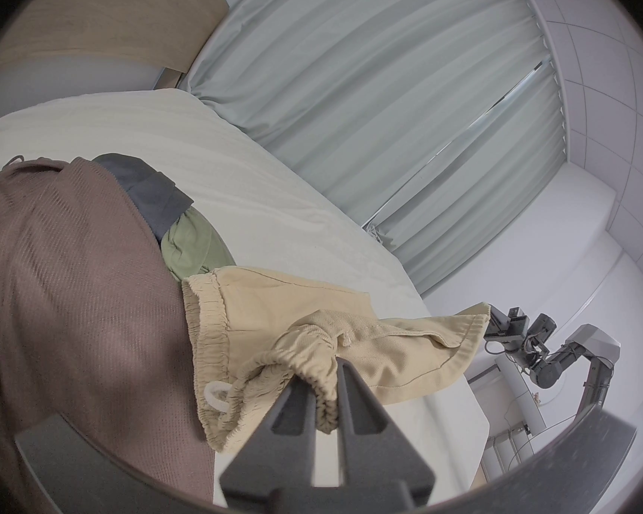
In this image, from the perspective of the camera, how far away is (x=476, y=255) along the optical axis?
5.974 ft

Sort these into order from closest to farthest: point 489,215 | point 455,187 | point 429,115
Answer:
point 429,115 → point 455,187 → point 489,215

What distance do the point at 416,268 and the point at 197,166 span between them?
1883 millimetres

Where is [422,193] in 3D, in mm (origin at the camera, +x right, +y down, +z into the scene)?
(754, -479, 1308)

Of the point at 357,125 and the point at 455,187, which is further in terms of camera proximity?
the point at 455,187

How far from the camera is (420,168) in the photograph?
1.171 m

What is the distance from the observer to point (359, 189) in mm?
1243

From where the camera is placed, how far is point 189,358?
13.6 centimetres

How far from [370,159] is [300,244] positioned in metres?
0.914

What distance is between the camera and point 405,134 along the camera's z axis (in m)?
1.008

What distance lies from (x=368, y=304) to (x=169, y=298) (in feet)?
1.565

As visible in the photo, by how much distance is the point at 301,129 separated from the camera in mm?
941

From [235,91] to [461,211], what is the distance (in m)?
1.841

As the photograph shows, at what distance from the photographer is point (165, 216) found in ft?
0.594

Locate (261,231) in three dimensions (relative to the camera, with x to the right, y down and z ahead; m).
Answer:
(-0.124, -0.052, 0.388)

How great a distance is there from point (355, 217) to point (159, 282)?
1.341 meters

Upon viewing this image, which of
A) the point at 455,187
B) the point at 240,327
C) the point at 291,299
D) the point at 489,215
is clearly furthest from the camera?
the point at 489,215

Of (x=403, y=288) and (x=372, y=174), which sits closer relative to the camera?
(x=403, y=288)

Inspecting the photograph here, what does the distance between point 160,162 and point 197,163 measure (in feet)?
0.333

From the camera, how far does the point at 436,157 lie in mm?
1125

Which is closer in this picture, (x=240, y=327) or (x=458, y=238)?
(x=240, y=327)

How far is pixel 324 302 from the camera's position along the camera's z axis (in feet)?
1.232

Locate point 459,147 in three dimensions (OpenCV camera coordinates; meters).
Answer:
(0.962, -0.772, 1.065)
